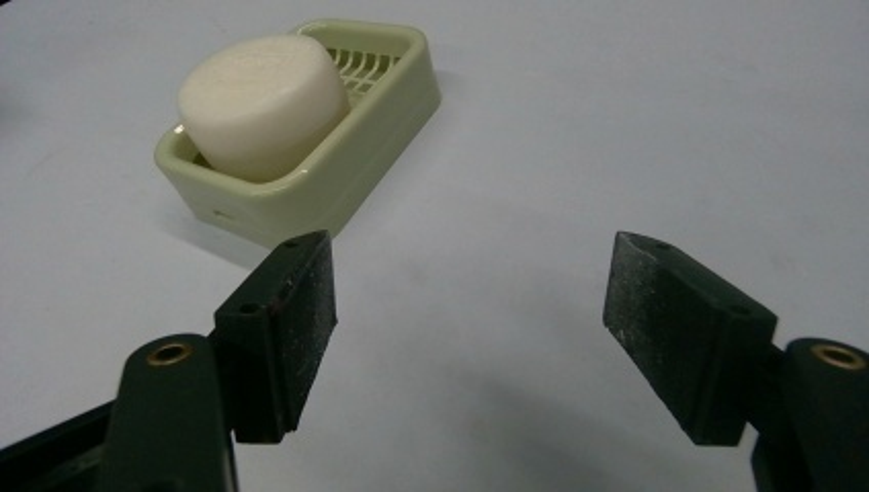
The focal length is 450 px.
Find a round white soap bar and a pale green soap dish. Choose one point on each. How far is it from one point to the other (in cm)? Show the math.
Round white soap bar: pixel (263, 105), depth ≈ 16.2 cm
Pale green soap dish: pixel (306, 201), depth ≈ 16.7 cm
Offset across the image ≈ 3.8 cm
Depth offset = 16.7 − 16.2 = 0.5 cm
Distance = √(offset across the image² + depth offset²) = √(3.8² + 0.5²) = 3.8 cm
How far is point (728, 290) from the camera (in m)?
0.074
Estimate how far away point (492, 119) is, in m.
0.214
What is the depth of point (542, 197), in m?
0.180
